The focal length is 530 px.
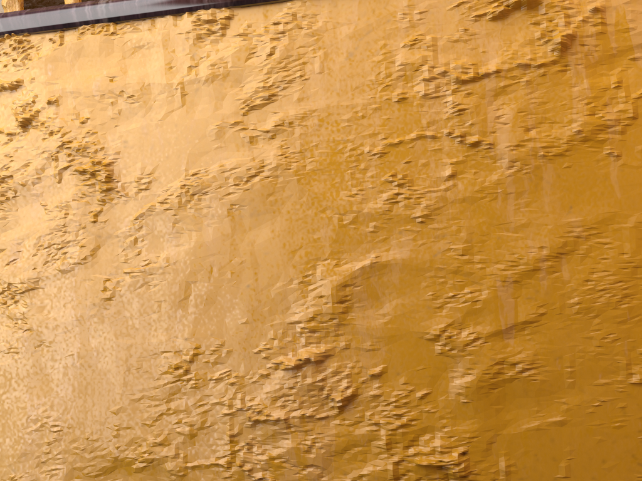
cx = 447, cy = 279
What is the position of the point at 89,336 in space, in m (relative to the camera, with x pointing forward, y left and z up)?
(1.03, 0.69, -0.11)

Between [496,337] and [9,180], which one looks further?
[9,180]

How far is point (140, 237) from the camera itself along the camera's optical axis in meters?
1.02

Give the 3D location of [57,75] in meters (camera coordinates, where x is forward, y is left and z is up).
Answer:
(1.05, 0.78, 0.40)

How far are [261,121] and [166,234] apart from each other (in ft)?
0.92

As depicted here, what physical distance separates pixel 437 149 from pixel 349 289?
0.30 meters

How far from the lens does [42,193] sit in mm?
1044

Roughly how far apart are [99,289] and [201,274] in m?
0.20

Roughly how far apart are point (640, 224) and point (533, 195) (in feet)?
0.64

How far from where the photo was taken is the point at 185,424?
101cm

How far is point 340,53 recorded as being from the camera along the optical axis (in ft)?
3.28

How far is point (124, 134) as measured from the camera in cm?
103

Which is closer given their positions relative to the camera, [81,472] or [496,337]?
[496,337]

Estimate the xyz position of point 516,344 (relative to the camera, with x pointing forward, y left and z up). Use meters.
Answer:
(0.96, -0.12, -0.12)

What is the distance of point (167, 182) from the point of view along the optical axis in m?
1.02

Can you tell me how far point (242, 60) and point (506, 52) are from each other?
1.64 feet

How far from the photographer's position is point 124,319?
102 centimetres

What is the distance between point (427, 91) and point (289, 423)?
657 mm

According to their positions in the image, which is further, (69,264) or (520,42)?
(69,264)

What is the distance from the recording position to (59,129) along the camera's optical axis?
1.04 metres

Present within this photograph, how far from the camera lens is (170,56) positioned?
103 centimetres
